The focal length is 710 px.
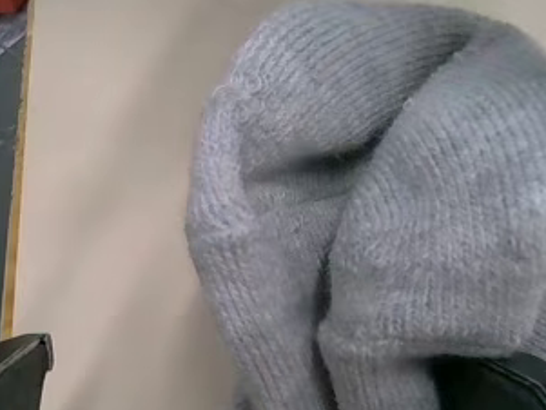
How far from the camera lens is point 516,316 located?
0.08 m

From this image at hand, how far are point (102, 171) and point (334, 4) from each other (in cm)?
9.5

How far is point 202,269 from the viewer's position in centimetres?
8.9

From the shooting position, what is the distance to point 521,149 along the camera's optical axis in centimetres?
8.1

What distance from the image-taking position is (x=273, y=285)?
89 millimetres

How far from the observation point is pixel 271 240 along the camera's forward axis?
91 millimetres

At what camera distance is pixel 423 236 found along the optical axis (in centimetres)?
8.6

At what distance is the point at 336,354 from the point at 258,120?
3.1 cm

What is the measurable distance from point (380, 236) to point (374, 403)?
0.02 metres

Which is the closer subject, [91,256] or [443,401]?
[443,401]

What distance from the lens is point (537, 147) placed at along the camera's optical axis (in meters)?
0.08

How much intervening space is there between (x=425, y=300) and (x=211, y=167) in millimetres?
30

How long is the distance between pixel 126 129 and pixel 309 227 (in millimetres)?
102

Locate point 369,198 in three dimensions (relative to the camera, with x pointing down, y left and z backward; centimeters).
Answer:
(-0.1, -1.2, -8.9)

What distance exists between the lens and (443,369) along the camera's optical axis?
8.9cm

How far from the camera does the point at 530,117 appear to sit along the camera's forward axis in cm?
8.3

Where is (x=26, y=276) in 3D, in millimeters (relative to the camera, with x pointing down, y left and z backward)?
(17, 57, -160)

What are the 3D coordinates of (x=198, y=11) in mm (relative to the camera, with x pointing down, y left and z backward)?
(-56, 22, -213)

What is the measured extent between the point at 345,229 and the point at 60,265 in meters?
0.09

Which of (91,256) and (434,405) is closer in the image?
(434,405)

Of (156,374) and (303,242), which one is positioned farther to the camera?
(156,374)
